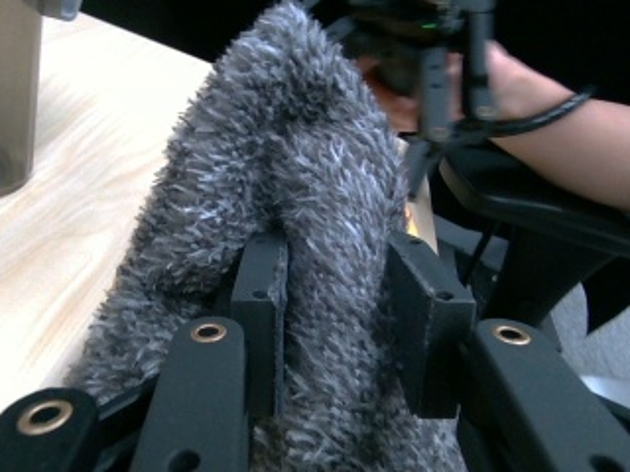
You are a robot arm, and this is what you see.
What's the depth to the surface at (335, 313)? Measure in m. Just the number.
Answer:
0.090
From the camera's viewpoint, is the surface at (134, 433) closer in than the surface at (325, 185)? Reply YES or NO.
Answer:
YES.
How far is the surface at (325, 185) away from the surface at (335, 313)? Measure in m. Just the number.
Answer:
0.028
